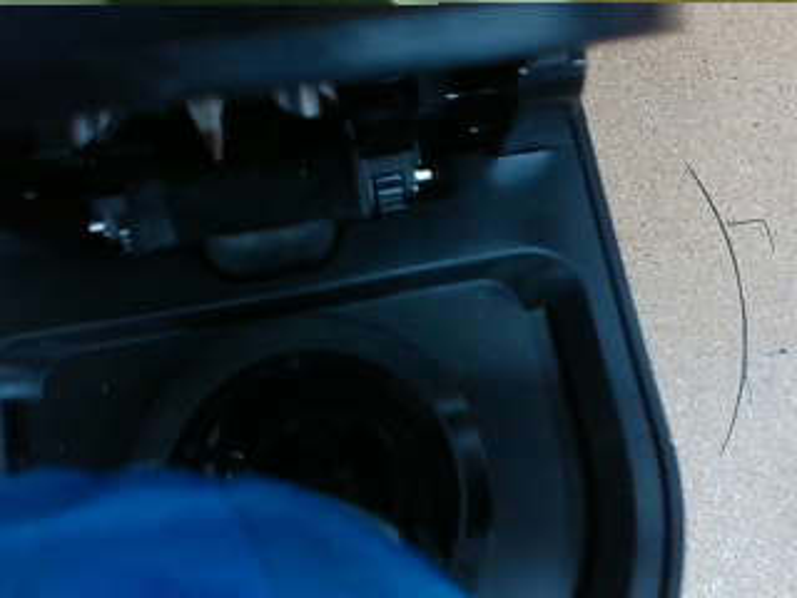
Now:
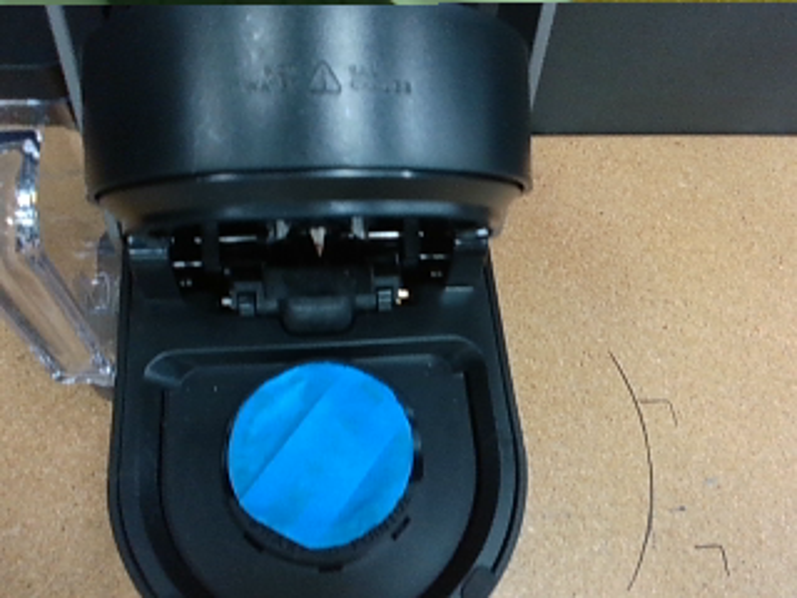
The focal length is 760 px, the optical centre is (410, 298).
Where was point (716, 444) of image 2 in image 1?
out of view
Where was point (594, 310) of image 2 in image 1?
[664, 111]
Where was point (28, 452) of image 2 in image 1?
out of view
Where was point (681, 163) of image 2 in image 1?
out of view
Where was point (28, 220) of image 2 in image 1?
out of view
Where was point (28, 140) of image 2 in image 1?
out of view
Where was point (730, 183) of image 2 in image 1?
out of view
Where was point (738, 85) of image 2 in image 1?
out of view
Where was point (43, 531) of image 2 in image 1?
hidden
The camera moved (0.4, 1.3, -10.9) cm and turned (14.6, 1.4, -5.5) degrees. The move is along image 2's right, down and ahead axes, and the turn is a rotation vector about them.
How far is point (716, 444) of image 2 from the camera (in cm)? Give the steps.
Same point in image 1: out of view, so can't triangulate
Depth by eye ≈ 53.2 cm
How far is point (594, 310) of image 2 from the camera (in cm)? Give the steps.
Same point in image 1: (664, 111)
Lens distortion: small
Without the rotation = (664, 111) rotated by (-14.6, -1.4, 5.5) degrees = (644, 332)
Parallax in x = 644 - 594 = 50 px
Pixels from centre = 644 - 410 = 234 px
Depth = (focal length · move right - pixels from centre · move ahead) / parallax = (760 · 0.4 - 234 · (-10.9)) / 50 = (304 - (-2550.6)) / 50 = 2854.6 / 50 = 57.1 cm
